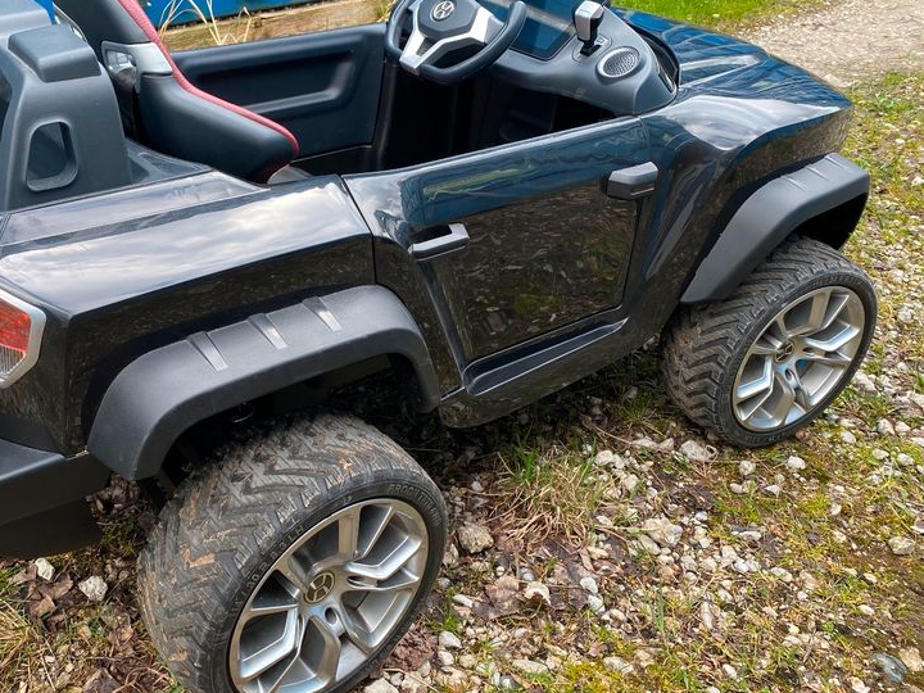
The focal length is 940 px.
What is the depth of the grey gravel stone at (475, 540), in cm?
271.2
